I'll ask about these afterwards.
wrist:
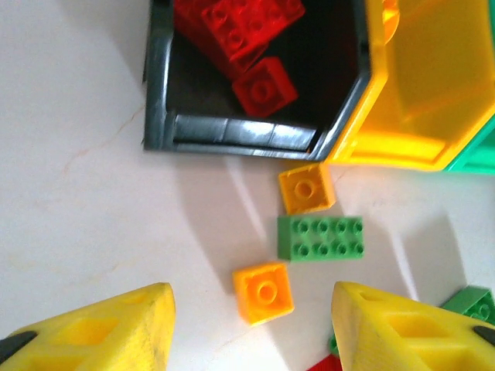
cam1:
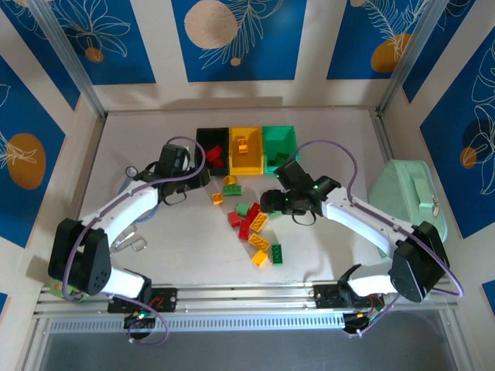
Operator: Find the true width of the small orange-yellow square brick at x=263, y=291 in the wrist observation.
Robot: around 0.035 m
